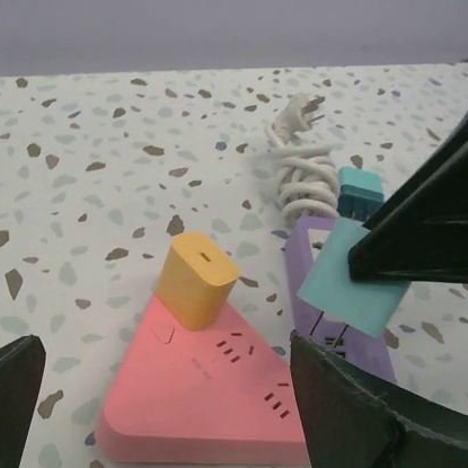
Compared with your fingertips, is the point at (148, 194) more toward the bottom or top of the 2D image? top
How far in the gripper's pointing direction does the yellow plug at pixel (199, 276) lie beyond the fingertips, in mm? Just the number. 81
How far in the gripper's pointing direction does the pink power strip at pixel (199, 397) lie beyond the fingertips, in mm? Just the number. 28
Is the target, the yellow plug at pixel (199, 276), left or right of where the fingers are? right
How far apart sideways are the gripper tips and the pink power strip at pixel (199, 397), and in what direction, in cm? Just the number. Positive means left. -1.3
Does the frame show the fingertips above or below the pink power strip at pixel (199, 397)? above
